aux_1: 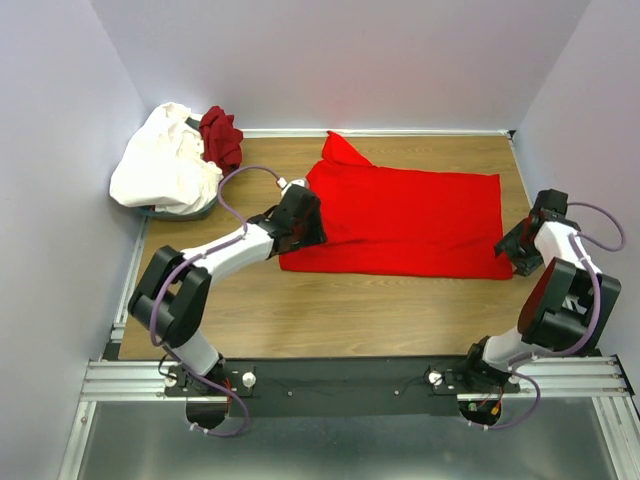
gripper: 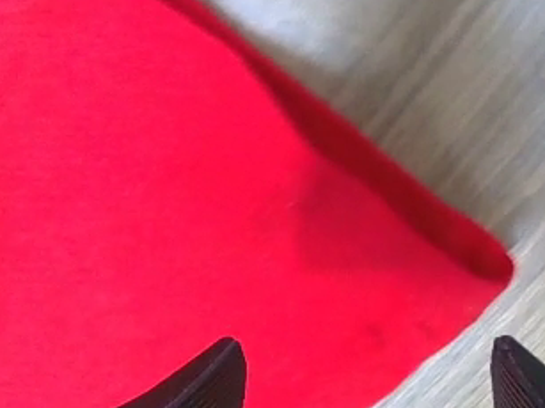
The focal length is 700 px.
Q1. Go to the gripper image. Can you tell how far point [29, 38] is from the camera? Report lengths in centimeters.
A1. 16.8 cm

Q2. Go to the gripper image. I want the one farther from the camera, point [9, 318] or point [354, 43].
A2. point [9, 318]

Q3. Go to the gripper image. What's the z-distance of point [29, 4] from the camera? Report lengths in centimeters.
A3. 16.4 cm

